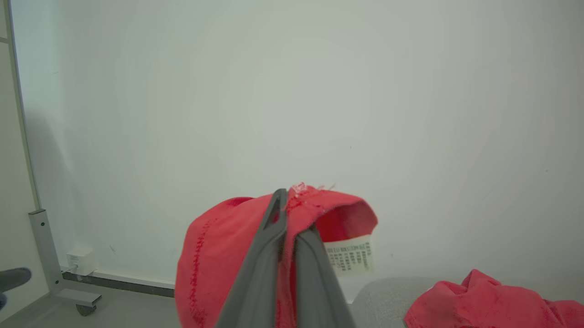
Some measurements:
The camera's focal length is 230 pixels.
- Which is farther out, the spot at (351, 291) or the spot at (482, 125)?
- the spot at (351, 291)
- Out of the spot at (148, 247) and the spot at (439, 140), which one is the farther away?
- the spot at (148, 247)
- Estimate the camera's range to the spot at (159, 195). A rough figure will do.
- 0.78 m
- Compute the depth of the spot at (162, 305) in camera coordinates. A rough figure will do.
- 0.82 m
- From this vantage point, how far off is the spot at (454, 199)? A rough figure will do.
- 0.64 m
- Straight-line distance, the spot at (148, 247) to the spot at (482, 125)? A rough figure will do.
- 1.16 m
